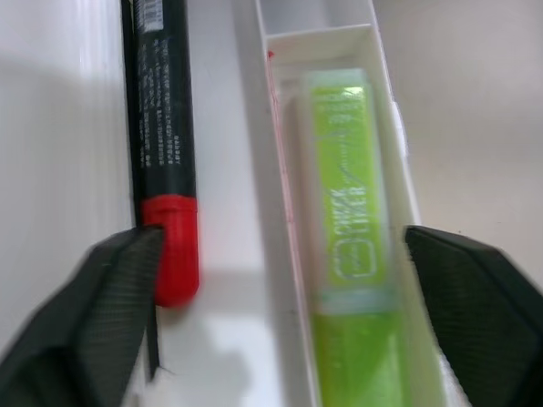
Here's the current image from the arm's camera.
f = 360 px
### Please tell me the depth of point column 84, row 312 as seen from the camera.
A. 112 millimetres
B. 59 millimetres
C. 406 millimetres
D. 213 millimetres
B.

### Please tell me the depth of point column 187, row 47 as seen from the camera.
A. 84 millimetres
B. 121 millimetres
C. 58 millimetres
B.

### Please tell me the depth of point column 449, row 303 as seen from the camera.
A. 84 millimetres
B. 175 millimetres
A.

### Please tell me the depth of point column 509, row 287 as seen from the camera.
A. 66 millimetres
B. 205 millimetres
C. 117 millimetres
A.

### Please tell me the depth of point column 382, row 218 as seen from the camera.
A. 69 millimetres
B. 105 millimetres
B.

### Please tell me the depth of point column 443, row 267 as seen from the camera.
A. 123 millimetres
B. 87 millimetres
B.

